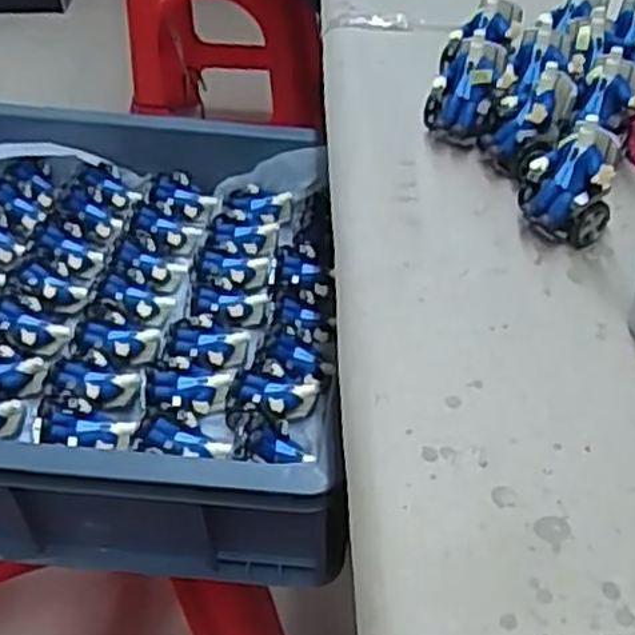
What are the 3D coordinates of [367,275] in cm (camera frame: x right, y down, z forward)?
(2.8, -2.1, 46.7)

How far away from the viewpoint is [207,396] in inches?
25.09

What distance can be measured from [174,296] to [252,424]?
185 millimetres

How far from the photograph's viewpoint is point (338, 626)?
104.5cm

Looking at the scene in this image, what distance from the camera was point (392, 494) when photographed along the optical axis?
13.73 inches

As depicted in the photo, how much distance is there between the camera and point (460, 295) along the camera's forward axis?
1.462ft

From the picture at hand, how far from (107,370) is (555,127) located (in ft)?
1.193

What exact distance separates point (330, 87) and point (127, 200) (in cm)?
27.1

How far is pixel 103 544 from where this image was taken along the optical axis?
1.944 feet

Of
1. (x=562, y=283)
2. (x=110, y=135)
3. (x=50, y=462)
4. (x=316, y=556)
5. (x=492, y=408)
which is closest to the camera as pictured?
(x=492, y=408)

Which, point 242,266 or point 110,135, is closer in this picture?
point 242,266

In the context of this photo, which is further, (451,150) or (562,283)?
(451,150)

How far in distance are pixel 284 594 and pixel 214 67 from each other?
61.94 inches

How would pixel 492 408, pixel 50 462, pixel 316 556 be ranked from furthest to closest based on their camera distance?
pixel 316 556
pixel 50 462
pixel 492 408

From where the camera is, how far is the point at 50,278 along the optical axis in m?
0.734

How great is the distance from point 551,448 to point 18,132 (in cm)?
66.7

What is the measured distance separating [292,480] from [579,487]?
19.6 cm

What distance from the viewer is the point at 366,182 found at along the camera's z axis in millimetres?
541

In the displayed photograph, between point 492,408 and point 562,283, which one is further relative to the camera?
point 562,283

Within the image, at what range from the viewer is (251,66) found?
226.4cm

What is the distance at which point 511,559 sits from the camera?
32.2cm

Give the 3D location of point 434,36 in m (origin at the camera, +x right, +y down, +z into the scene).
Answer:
(0.094, -0.219, 0.698)

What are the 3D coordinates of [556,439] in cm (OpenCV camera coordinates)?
(10.7, 5.5, 37.0)
